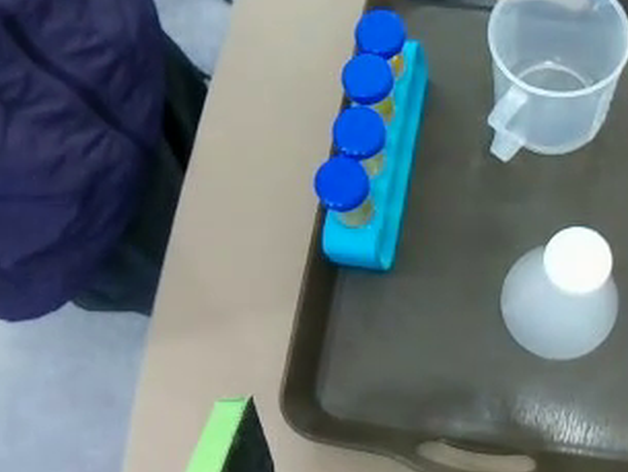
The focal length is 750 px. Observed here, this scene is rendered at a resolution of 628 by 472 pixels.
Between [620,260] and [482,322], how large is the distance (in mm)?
113

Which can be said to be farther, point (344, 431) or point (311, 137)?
point (311, 137)

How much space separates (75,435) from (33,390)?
6.02 inches

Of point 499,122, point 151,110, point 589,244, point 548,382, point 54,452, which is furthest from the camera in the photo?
point 54,452

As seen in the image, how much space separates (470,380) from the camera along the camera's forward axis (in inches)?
20.72

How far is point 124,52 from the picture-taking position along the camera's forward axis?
664 mm

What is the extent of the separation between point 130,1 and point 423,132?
1.038 ft

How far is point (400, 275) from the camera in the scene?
55.9 cm

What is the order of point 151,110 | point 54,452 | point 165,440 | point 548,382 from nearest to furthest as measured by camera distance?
point 548,382 < point 165,440 < point 151,110 < point 54,452

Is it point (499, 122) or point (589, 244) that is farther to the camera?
point (499, 122)

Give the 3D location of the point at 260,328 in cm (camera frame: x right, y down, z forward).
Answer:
(-4.2, 7.2, 57.8)

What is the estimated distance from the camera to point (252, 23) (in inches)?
25.88

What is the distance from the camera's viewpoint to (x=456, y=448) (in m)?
0.515

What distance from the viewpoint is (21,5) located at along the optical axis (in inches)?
21.58

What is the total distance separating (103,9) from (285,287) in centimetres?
29.9

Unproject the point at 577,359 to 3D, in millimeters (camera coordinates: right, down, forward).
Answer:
(188, 91, 512)

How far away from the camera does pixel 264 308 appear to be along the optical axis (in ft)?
1.909

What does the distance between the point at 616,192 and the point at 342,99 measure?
235 millimetres

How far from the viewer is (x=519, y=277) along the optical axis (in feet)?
1.578

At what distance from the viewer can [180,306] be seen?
0.599 m

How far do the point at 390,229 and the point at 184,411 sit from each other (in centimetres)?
21.6

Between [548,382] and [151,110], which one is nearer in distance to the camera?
[548,382]

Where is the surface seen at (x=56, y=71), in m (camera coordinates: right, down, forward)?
(-0.224, -0.138, 0.609)
